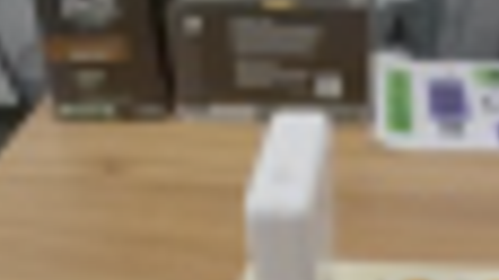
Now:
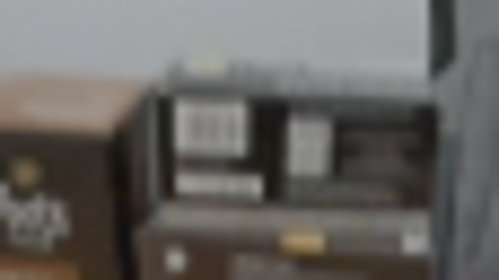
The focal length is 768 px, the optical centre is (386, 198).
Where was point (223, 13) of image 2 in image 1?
out of view
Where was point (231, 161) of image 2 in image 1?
out of view
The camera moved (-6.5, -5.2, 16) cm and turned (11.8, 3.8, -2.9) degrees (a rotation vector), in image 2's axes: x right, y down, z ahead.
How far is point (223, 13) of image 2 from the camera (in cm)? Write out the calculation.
Same point in image 1: out of view, so can't triangulate
Estimated depth ≈ 147.5 cm
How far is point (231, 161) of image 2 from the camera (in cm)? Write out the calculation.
Same point in image 1: out of view, so can't triangulate
Estimated depth ≈ 34.7 cm
